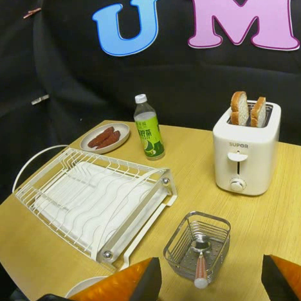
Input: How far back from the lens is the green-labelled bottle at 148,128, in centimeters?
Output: 55.7
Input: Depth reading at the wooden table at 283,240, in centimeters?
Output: 27.4
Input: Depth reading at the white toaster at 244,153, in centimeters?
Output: 34.6
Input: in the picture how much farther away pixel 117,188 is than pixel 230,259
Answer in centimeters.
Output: 23.6
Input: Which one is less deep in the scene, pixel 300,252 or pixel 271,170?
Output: pixel 300,252
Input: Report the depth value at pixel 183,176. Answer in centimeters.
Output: 51.2
